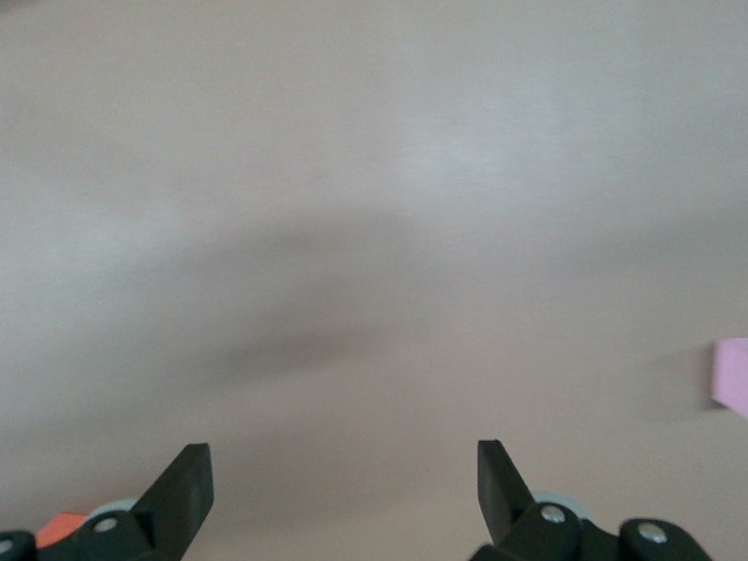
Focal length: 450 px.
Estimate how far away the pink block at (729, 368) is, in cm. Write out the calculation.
Real span ≈ 6.3 cm
Opposite edges: (729, 339), (729, 407)
Apparent span = 407 - 339 = 68 px
Distance = focal length × real span / apparent span = 450 × 6.3 / 68 = 41.7 cm
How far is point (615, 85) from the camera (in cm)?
39.3
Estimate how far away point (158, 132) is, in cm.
41.3
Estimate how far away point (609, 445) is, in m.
0.459
